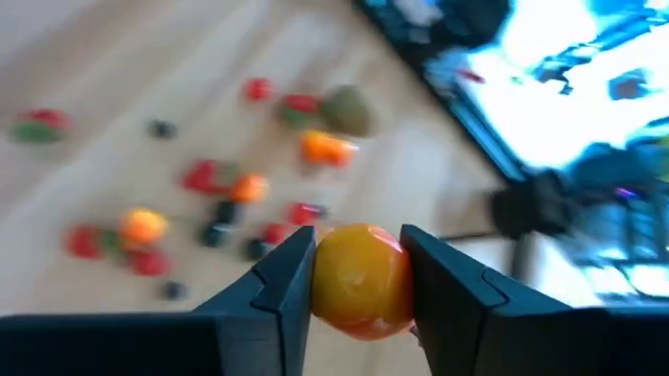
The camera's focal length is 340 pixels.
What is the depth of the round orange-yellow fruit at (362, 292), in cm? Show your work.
Actual span: about 3.1 cm
Endpoints: (362, 224), (362, 339)
Span in the image = 339 - 224 = 115 px
Depth = focal length * actual span / span in the image = 340 * 3.1 / 115 = 9.2 cm
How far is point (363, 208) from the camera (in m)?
0.418
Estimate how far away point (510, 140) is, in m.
0.649
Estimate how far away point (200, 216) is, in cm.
30.1
